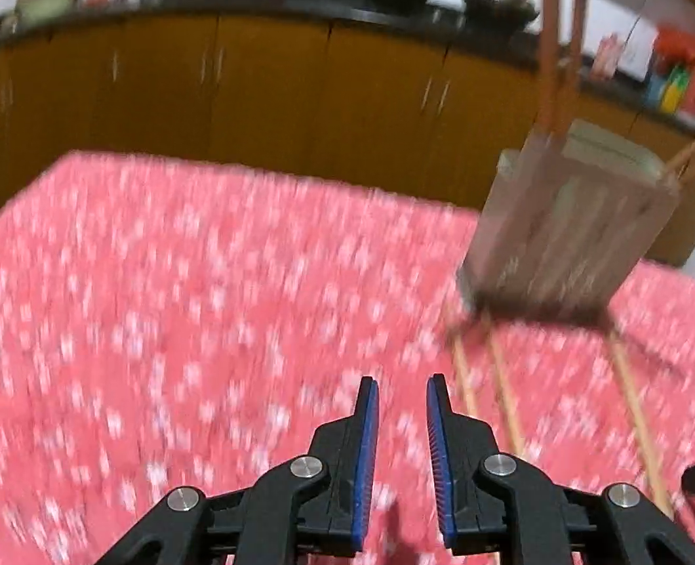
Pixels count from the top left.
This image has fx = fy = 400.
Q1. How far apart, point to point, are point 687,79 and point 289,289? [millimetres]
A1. It's about 2162 millimeters.

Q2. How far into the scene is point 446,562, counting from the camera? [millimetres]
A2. 156 millimeters.

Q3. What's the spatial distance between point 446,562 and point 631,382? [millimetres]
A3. ~214 millimeters

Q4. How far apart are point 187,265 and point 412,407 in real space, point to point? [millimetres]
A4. Around 190 millimeters, point to point.

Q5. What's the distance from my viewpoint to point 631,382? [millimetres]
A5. The camera is 257 millimeters from point 631,382.

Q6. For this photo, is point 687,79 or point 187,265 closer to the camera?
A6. Point 187,265 is in front.

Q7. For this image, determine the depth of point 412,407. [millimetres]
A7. About 225 millimeters from the camera.

